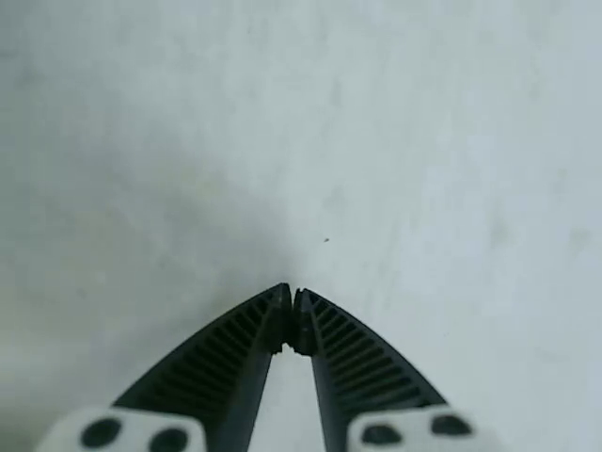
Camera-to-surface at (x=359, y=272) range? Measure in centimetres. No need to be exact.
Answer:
About 16 cm
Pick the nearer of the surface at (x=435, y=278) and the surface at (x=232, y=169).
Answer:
The surface at (x=232, y=169)
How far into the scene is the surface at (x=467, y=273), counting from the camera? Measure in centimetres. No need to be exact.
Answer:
About 17 cm
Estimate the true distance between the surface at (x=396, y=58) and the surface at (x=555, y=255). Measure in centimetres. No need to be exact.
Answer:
About 11 cm
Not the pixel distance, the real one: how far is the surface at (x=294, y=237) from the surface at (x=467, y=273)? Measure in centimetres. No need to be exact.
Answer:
About 7 cm
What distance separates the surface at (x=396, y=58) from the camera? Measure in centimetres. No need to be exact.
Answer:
About 15 cm
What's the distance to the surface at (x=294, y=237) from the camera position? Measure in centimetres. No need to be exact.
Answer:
About 15 cm
